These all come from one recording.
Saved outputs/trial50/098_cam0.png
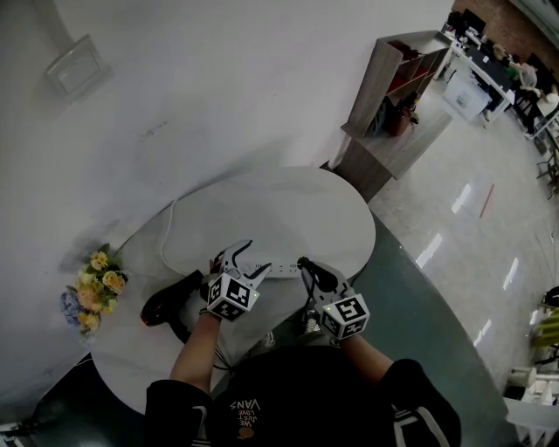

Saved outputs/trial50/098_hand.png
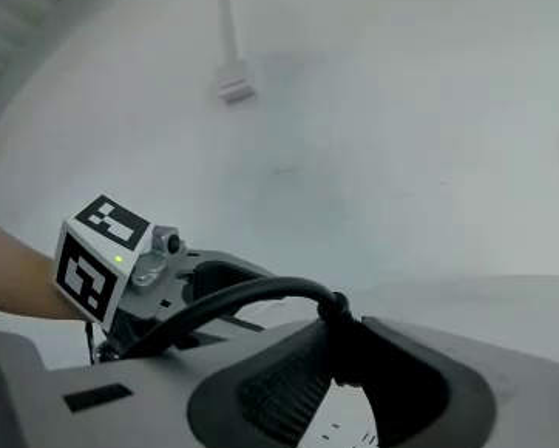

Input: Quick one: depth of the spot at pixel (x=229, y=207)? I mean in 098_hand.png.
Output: 624 mm
